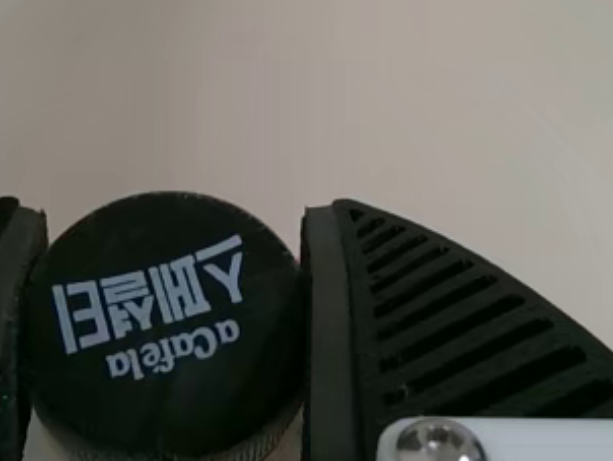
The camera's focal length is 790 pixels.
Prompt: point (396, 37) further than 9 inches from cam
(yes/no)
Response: yes

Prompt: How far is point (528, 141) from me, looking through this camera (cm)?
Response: 34.7 centimetres

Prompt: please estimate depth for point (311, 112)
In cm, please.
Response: 34.1 centimetres

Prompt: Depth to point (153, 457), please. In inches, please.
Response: 4.0 inches

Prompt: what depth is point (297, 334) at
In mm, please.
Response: 108 millimetres

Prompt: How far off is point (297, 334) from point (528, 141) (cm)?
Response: 26.3 centimetres

